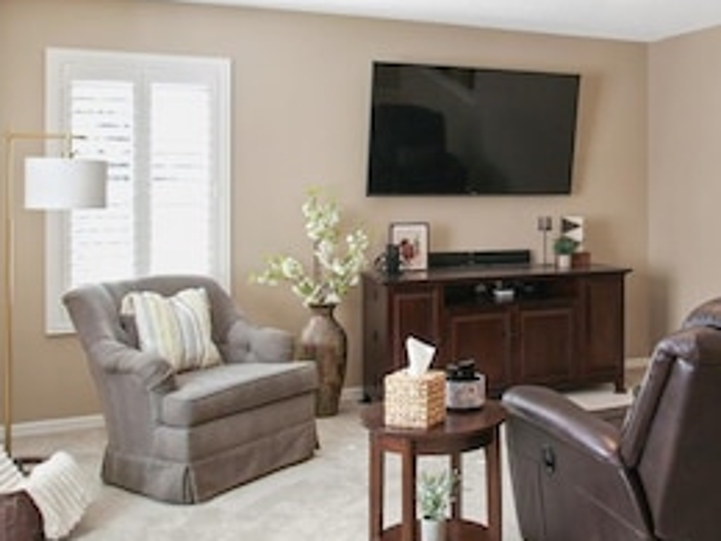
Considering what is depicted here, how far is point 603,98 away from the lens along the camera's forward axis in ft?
22.6

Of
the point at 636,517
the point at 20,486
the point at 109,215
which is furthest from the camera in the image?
the point at 109,215

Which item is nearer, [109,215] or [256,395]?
[256,395]

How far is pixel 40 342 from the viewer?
19.6ft

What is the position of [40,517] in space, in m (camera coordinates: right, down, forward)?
(-1.23, 0.96, 4.10)

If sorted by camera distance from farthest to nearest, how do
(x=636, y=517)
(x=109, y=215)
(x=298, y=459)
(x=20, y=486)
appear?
(x=109, y=215) > (x=298, y=459) > (x=20, y=486) > (x=636, y=517)

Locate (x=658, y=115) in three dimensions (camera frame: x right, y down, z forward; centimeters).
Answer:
(235, -122, 686)

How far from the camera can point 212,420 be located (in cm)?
457

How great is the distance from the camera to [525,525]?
3.65m

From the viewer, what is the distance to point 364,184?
21.0 feet

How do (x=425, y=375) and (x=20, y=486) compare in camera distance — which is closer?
(x=425, y=375)

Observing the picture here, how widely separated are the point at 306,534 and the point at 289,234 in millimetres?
2585

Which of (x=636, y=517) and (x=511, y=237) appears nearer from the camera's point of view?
(x=636, y=517)

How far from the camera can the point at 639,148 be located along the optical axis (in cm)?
702

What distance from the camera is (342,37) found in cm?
624

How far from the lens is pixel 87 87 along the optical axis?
585cm

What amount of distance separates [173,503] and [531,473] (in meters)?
1.81

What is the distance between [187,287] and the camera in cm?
550

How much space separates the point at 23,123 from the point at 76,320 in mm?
1519

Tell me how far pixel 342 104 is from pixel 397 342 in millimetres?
1667

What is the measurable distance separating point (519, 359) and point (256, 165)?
2174 millimetres

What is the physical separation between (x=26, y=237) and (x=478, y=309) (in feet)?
9.02

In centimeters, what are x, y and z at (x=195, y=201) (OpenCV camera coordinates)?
(-100, -46, 608)
